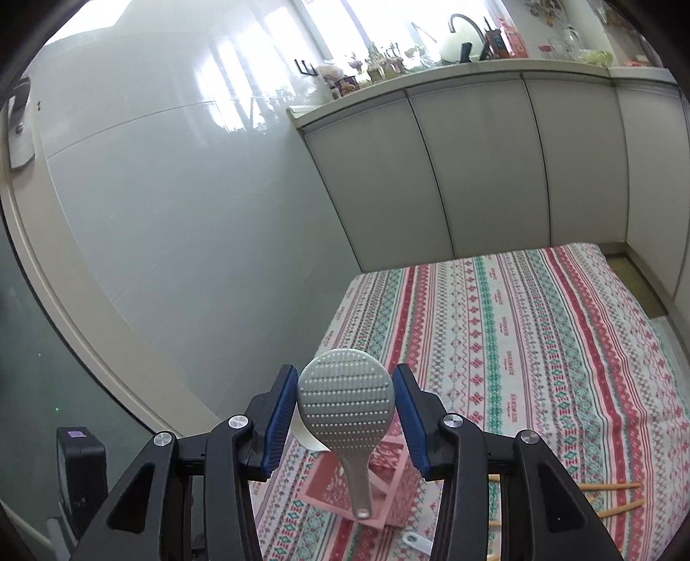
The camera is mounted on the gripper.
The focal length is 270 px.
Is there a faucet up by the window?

Yes, a curved dark one.

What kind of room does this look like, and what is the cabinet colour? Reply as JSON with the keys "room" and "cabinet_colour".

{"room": "kitchen", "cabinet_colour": "grey"}

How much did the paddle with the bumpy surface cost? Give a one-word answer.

Unknown

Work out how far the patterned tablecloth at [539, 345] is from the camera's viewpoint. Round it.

30 centimeters

